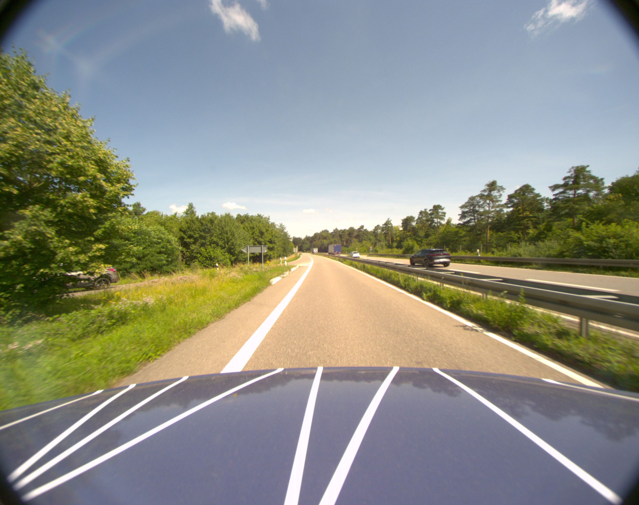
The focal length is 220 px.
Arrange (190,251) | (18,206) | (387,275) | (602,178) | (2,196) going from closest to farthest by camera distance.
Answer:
(2,196) < (18,206) < (387,275) < (190,251) < (602,178)

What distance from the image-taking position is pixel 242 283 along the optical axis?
38.7 ft

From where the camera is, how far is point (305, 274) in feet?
56.2

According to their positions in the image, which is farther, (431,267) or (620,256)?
(431,267)

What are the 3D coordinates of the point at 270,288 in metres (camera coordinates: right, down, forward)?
(-2.50, 1.66, 11.20)

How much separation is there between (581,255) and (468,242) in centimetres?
5426

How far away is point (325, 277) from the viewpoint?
1508 centimetres

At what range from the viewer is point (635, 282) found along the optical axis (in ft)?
28.3

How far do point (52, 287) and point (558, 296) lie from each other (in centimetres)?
1436

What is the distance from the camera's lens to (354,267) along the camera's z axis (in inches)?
842

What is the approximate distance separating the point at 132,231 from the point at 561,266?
20702 millimetres

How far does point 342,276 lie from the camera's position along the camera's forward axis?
50.0 feet

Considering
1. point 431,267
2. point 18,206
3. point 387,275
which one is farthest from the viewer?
point 431,267

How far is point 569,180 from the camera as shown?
4810 cm

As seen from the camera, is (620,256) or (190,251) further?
(190,251)

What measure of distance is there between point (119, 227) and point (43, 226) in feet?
4.35

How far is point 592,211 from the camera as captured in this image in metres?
41.8

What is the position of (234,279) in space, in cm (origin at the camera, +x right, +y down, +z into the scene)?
(-471, 132, 1222)

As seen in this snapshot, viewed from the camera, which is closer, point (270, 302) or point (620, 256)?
point (270, 302)

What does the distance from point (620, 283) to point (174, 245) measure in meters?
34.3

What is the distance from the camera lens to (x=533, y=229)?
54.9 meters

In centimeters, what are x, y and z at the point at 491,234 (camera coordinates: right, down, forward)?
(5082, -617, 6690)

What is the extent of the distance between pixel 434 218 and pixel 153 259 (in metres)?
79.4
